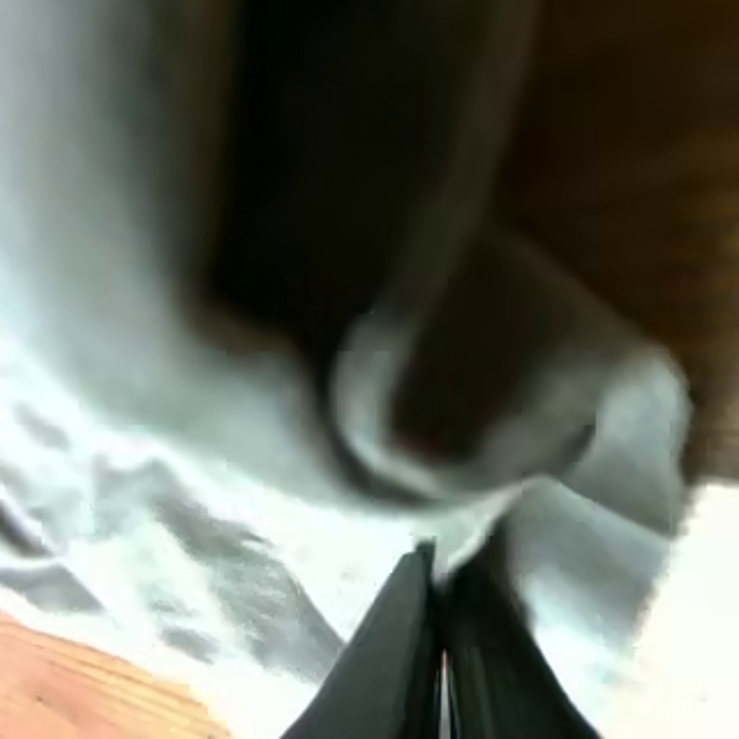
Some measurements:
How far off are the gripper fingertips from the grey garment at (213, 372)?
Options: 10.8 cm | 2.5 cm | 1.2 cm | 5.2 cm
5.2 cm
